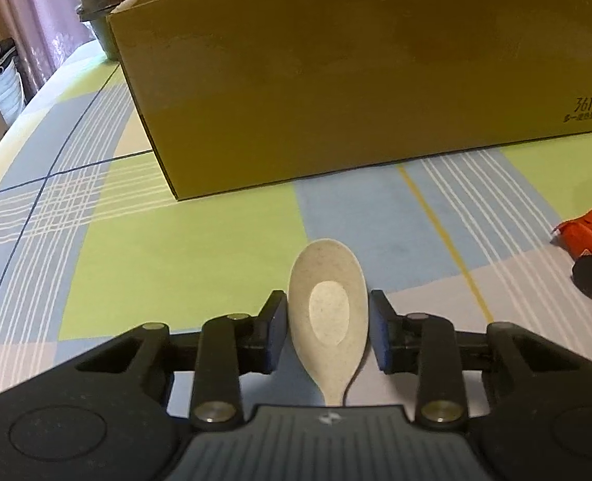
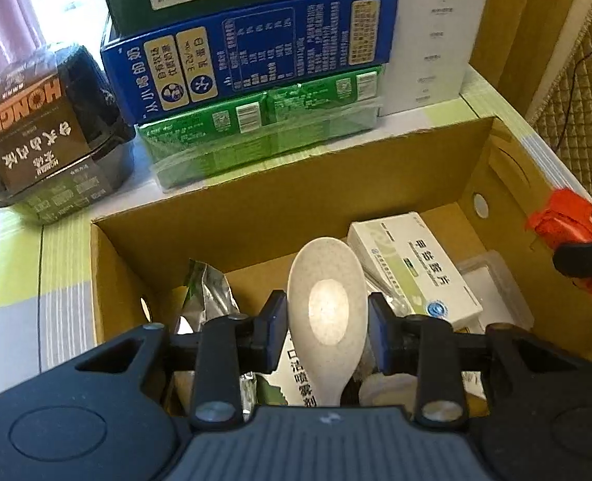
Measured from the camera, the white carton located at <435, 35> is 0.378 m away.
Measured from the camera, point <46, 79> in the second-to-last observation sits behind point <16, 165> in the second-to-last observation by 0.899 m.
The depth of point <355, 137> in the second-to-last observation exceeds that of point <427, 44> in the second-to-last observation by 0.044 m.
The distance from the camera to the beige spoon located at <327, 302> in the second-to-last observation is 0.160 m.
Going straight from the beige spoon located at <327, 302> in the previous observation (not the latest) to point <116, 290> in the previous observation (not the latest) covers 0.121 m.
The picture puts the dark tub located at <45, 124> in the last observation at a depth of 0.297 m.
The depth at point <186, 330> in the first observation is 0.179 m.
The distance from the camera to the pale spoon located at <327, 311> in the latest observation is 0.158 m.
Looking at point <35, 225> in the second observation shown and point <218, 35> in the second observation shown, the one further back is point <35, 225> in the second observation shown.
